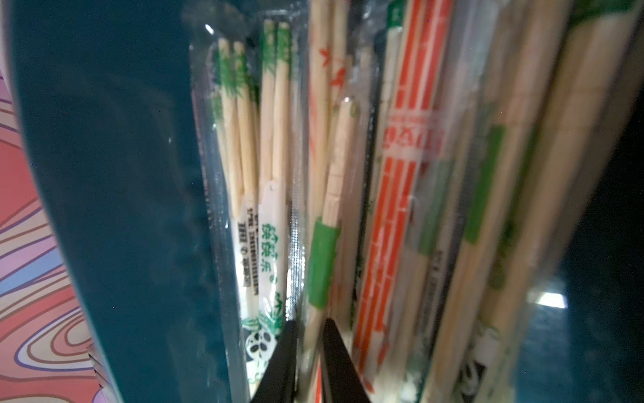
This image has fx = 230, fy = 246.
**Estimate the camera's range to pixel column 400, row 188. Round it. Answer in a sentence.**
From the viewpoint of this photo, pixel column 400, row 188 is 3 inches away.

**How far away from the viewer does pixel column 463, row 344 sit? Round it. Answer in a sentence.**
Pixel column 463, row 344 is at a depth of 3 inches.

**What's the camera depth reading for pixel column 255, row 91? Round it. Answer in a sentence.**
The range from the camera to pixel column 255, row 91 is 3 inches.

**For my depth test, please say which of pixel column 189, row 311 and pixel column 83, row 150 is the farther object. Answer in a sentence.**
Measured from the camera, the farther of pixel column 189, row 311 and pixel column 83, row 150 is pixel column 189, row 311.

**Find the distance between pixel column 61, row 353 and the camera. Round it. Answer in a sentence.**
The z-distance from the camera to pixel column 61, row 353 is 13 inches.

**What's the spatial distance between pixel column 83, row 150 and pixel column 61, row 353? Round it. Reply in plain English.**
Straight-line distance, pixel column 83, row 150 to pixel column 61, row 353: 19 inches.

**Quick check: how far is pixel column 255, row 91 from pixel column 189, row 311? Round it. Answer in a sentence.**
In the real scene, pixel column 255, row 91 and pixel column 189, row 311 are separated by 4 inches, point to point.

